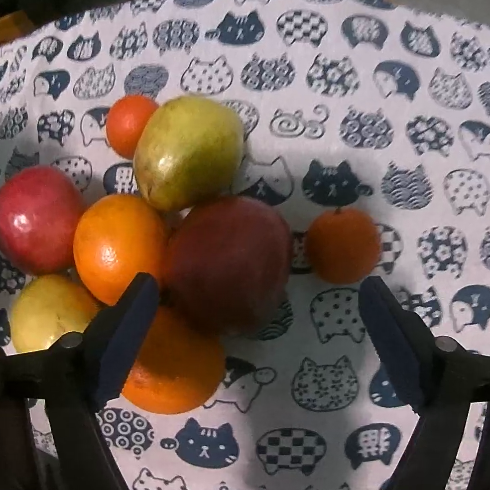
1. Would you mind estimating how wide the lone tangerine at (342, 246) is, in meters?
0.044 meters.
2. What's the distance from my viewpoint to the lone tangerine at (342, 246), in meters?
0.161 meters.
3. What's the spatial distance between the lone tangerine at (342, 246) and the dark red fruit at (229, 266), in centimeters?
6.5 centimeters.
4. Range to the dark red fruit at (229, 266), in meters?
0.133 meters.
